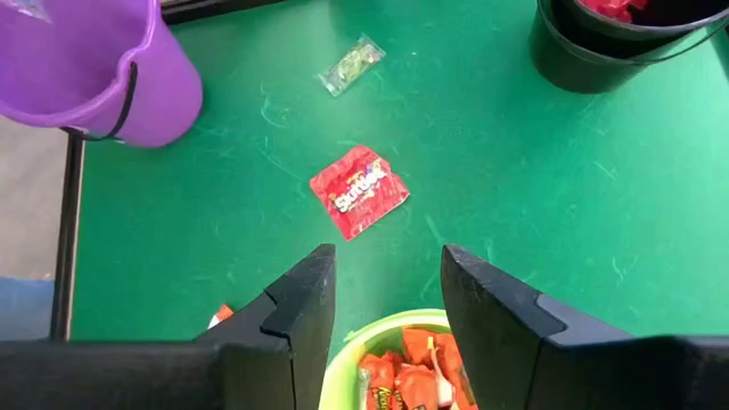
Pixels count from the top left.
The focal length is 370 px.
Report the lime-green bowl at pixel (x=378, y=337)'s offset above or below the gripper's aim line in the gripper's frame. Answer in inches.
Move the gripper 4.6 in down.
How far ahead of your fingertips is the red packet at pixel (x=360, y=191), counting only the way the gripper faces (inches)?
That'd be 10.2 in.
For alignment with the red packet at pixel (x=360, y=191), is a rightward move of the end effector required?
no
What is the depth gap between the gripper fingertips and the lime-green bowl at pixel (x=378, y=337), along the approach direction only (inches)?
The lime-green bowl at pixel (x=378, y=337): 4.2 in.
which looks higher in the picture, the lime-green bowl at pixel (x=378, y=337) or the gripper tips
The gripper tips are higher in the picture.
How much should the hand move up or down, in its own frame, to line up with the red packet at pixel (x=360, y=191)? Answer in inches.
You'd move 2.5 in down.
